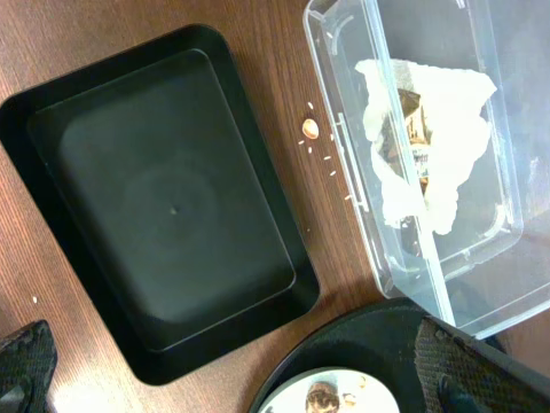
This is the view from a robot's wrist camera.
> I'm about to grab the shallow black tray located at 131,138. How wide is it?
19.9 cm
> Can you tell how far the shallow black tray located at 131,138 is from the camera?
32.9 cm
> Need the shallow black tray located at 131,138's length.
28.3 cm
